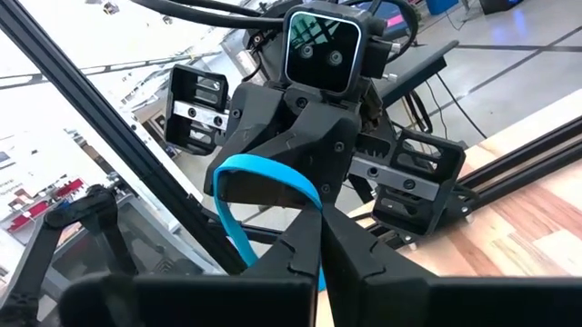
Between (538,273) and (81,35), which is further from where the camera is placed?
(81,35)

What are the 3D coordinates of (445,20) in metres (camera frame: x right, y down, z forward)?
(2.211, -2.068, 4.203)

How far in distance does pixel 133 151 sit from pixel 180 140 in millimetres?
317

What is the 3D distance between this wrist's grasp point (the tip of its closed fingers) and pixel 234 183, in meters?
0.036

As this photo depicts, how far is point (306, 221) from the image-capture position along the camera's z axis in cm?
8.7

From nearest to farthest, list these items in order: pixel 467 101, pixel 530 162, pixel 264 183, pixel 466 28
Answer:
pixel 264 183
pixel 530 162
pixel 467 101
pixel 466 28

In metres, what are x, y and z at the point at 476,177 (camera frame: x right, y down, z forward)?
(0.344, 0.024, 0.543)

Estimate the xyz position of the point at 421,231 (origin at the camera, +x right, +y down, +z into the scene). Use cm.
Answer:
(7.3, 3.7, 16.5)

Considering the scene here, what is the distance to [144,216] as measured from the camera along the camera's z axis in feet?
4.860

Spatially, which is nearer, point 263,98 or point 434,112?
point 263,98

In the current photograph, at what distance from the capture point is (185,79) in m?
0.204

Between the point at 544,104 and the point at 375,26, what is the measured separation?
2.393 metres

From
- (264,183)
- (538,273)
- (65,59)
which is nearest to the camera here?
(264,183)

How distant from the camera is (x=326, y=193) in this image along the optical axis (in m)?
0.161

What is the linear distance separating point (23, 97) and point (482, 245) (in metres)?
4.499

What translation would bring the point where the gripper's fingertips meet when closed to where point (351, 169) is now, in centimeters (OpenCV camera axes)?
(2.4, -1.6, 6.0)

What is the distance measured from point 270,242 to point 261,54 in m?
0.370

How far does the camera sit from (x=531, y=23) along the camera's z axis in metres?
2.976

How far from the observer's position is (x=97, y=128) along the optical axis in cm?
45.4

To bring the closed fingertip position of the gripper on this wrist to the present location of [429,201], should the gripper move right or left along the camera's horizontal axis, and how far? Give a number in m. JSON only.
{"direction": "right", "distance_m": 0.065}

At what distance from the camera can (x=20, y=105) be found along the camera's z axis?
11.038ft

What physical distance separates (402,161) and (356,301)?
0.381 feet

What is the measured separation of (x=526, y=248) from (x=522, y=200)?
9.8 centimetres

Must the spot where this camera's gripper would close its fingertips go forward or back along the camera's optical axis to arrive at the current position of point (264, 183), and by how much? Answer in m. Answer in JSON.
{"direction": "forward", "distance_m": 0.019}

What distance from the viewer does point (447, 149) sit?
152mm

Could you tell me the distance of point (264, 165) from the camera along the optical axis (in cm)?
10.4

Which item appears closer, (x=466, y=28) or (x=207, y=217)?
(x=207, y=217)
